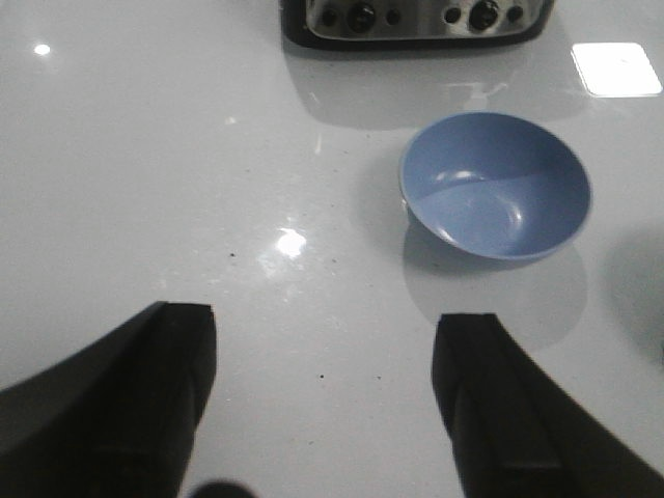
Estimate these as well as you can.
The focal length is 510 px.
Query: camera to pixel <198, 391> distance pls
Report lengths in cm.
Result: 10.1 cm
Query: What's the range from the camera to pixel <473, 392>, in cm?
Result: 8.6 cm
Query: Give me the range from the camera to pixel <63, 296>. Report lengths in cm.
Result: 37.1 cm
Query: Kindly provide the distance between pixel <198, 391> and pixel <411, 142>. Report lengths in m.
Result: 0.306 m
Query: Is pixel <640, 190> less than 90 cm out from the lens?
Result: yes
